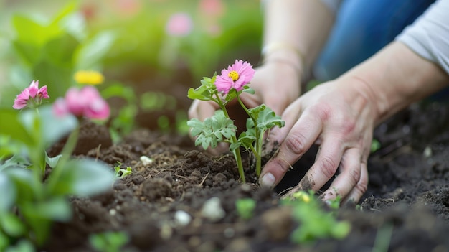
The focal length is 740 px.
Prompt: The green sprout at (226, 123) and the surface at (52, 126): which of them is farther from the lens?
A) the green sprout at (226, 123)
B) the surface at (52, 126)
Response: A)

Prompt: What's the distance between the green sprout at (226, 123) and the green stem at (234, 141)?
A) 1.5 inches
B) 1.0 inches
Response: B)

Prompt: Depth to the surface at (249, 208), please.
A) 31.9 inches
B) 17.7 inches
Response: A)

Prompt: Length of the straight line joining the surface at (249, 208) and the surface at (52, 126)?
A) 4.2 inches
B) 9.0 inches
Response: B)

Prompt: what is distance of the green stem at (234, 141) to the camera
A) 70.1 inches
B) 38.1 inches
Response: B)

